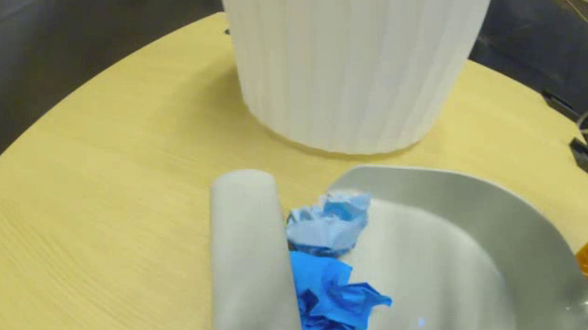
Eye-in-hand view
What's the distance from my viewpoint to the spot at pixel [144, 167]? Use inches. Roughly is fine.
Around 10 in.
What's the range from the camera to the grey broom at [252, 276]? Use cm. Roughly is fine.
Looks like 11 cm.
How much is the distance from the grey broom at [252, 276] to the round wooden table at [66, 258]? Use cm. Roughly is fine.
Somewhere around 18 cm.
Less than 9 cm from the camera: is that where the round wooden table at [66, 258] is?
nope
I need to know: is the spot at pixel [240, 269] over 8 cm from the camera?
yep
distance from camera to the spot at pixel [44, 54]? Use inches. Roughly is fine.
Around 13 in.
